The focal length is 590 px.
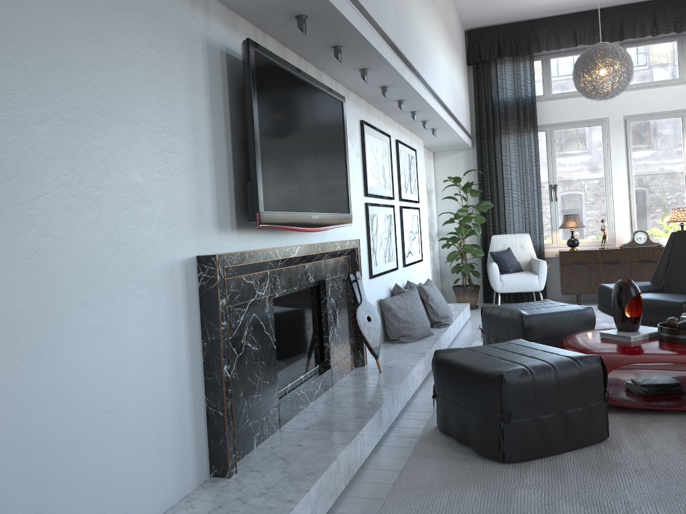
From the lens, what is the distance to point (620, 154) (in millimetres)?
6735

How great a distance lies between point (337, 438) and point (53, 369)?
125 cm

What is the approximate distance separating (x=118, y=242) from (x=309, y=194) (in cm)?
121

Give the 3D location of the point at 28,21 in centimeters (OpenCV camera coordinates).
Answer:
(-75, -51, 142)

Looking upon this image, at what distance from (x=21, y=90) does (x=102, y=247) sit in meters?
0.45

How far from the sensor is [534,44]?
22.5 feet

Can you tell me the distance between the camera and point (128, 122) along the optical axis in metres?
1.74

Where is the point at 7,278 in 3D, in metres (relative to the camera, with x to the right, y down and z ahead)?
(-0.75, 0.10, 1.32)

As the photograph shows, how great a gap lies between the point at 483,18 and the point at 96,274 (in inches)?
245

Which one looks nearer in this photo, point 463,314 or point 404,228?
point 404,228

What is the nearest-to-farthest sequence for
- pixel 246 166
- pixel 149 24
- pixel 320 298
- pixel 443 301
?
pixel 149 24 → pixel 246 166 → pixel 320 298 → pixel 443 301

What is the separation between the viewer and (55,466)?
1.42 m

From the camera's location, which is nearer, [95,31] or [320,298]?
[95,31]

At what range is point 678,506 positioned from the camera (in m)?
1.95

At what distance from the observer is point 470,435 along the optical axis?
2.53 meters

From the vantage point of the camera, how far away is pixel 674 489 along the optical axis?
2066 millimetres

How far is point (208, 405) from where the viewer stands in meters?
2.04

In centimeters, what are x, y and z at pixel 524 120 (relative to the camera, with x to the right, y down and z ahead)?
(213, -132, 696)

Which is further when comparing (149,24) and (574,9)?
(574,9)

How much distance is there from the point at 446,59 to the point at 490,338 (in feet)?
8.81

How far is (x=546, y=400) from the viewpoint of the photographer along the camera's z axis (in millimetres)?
2411

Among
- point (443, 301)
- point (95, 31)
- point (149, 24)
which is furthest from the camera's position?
point (443, 301)

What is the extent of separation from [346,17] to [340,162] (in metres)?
0.86
